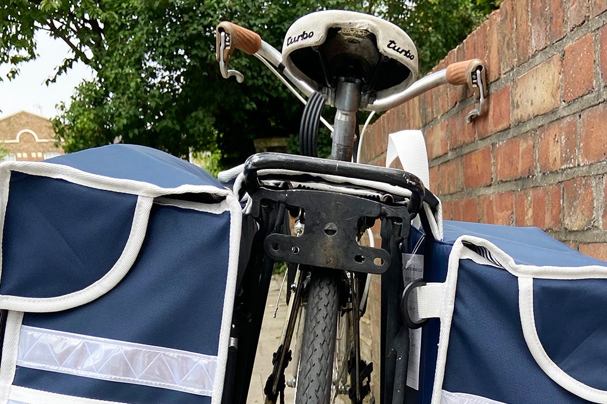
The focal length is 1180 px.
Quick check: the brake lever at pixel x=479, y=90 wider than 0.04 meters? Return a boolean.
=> false
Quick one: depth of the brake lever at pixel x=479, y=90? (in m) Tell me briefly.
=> The camera is 1.66 meters from the brake lever at pixel x=479, y=90.
